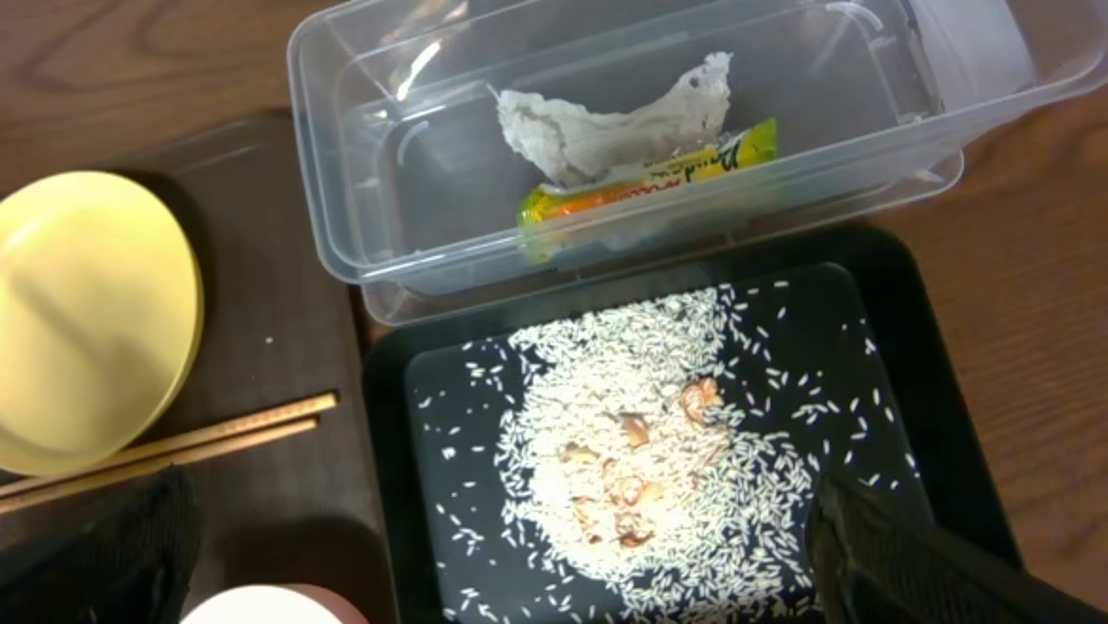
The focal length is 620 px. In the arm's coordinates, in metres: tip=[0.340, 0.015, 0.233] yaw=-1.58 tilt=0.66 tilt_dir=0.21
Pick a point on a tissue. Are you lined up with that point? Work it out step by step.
Tissue: at (606, 122)
Going straight down, the gripper lands at: (573, 459)
Gap right in the image ≈ 0.022 m
Gap up in the image ≈ 0.179 m
Image right, in the arm's axes = (cos(yaw), sin(yaw)) = (cos(-1.58), sin(-1.58)) = (-0.009, -1.000)
Image up, in the arm's axes = (-sin(yaw), cos(yaw)) = (1.000, -0.009)
Move = gap right × image right + gap up × image up = 0.022 × (-0.009, -1.000) + 0.179 × (1.000, -0.009) = (0.179, -0.024) m
New position = tip + move = (0.340, 0.015) + (0.179, -0.024) = (0.519, -0.009) m
Distance to move = √(0.179² + (-0.024)²) = 0.181 m
Lined up (within 0.02 m)? 0.181 ≥ 0.02, so no
